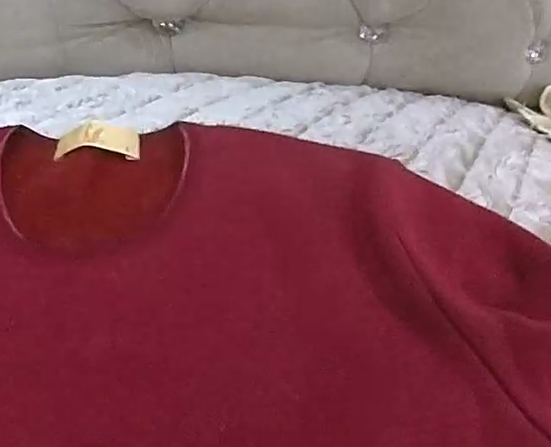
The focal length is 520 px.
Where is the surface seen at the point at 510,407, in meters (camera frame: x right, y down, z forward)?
(0.085, 0.057, 0.159)

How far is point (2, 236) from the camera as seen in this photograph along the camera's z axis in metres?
0.211

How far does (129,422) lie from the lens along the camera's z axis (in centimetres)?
15.2

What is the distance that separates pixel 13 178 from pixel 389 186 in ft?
0.621

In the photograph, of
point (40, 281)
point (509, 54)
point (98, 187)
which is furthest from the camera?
point (509, 54)

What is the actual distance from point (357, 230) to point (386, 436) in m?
0.099

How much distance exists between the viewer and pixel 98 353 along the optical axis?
0.563ft

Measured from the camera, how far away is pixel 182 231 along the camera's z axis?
22.6 cm

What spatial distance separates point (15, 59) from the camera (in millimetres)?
361

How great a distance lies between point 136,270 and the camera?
0.206m

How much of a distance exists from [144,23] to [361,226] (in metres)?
0.239

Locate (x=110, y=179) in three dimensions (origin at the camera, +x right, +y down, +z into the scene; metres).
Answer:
(-0.082, -0.023, 0.251)

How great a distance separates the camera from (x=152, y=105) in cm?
32.9

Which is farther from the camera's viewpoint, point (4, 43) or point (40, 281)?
point (4, 43)

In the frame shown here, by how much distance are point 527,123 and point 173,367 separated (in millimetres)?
370

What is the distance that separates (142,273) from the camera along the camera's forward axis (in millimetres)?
205

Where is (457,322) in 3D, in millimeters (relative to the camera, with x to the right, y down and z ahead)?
(70, 33, 184)

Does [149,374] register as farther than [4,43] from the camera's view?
No

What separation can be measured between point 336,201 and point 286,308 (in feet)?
0.231

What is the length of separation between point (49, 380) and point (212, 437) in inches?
2.41

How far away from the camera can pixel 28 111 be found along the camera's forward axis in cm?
31.4

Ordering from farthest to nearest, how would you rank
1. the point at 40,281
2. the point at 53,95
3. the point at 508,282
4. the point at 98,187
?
the point at 53,95, the point at 98,187, the point at 508,282, the point at 40,281

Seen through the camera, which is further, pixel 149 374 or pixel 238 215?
pixel 238 215
